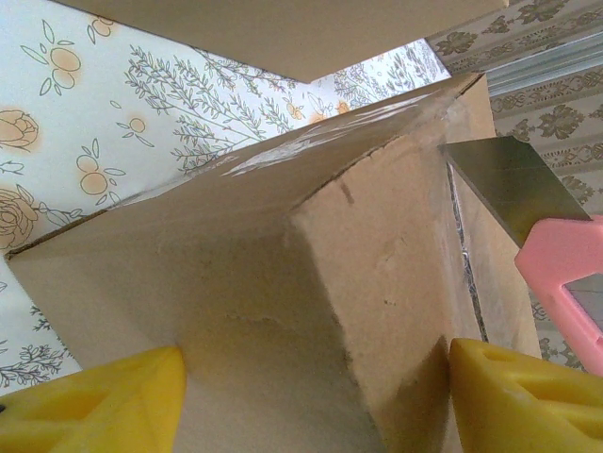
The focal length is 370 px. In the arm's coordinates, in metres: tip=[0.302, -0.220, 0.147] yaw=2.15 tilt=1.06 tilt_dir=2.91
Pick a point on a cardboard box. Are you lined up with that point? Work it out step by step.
Cardboard box: pixel (300, 269)
Going straight down, the gripper lands at: (311, 361)
Gap right in the image ≈ -0.035 m
Gap up in the image ≈ 0.020 m
Image right, in the arm's axes = (cos(yaw), sin(yaw)) = (cos(2.15), sin(2.15)) = (-0.547, 0.837)
Image up, in the arm's axes = (-sin(yaw), cos(yaw)) = (-0.837, -0.547)
Move = gap right × image right + gap up × image up = -0.035 × (-0.547, 0.837) + 0.020 × (-0.837, -0.547) = (0.002, -0.040) m
New position = tip + move = (0.302, -0.220) + (0.002, -0.040) = (0.304, -0.260) m
Distance to move = √(0.002² + (-0.040)²) = 0.040 m
Lined up (within 0.02 m)? 0.040 ≥ 0.02, so no
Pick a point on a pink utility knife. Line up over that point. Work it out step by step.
Pink utility knife: pixel (558, 236)
Going straight down, the gripper lands at: (311, 361)
Gap right in the image ≈ 0.030 m
Gap up in the image ≈ 0.029 m
Image right, in the arm's axes = (cos(yaw), sin(yaw)) = (cos(2.15), sin(2.15)) = (-0.547, 0.837)
Image up, in the arm's axes = (-sin(yaw), cos(yaw)) = (-0.837, -0.547)
Move = gap right × image right + gap up × image up = 0.030 × (-0.547, 0.837) + 0.029 × (-0.837, -0.547) = (-0.041, 0.009) m
New position = tip + move = (0.302, -0.220) + (-0.041, 0.009) = (0.261, -0.211) m
Distance to move = √((-0.041)² + 0.009²) = 0.042 m
Lined up before the move (within 0.02 m)? 0.042 ≥ 0.02, so no
